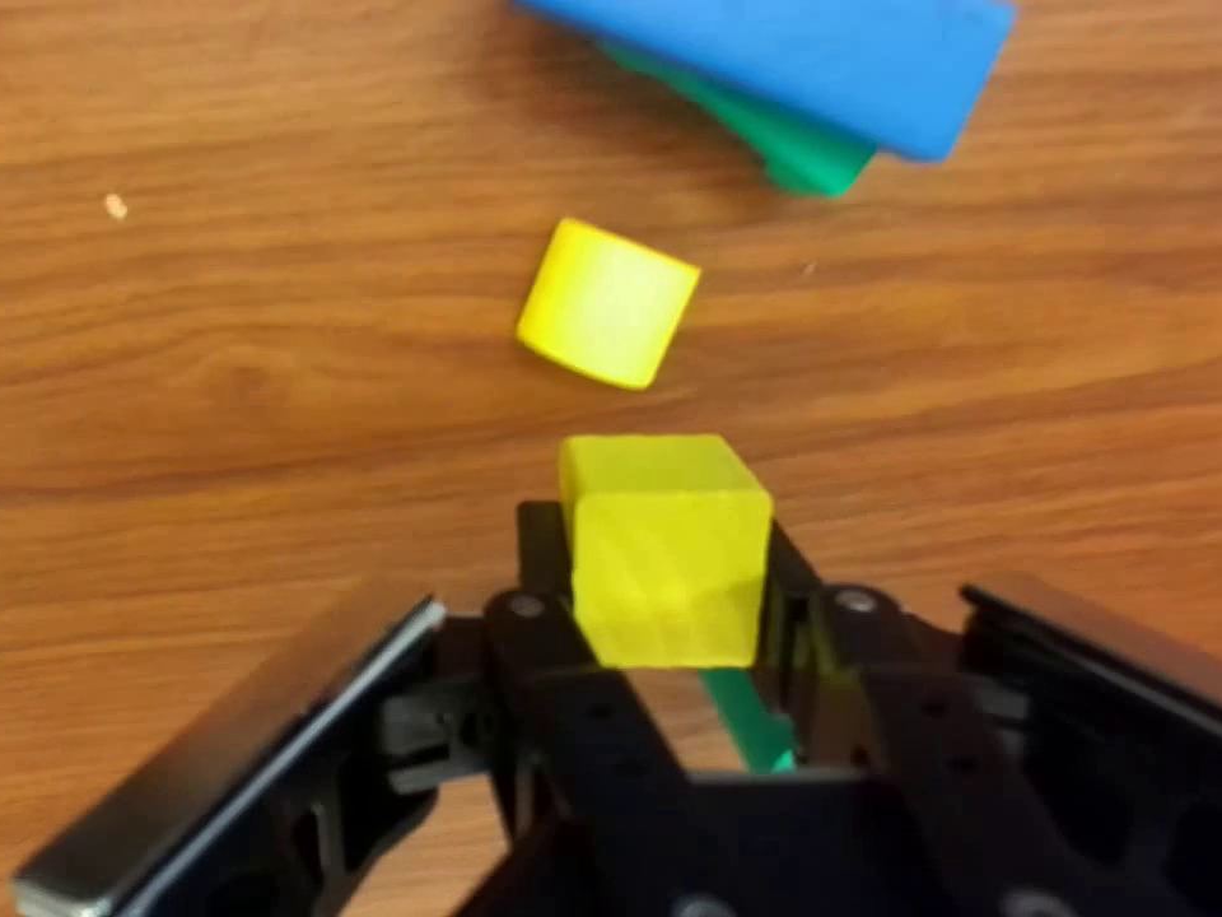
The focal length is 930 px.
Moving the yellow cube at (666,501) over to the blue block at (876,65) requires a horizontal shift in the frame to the right.
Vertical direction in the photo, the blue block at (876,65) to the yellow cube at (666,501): down.
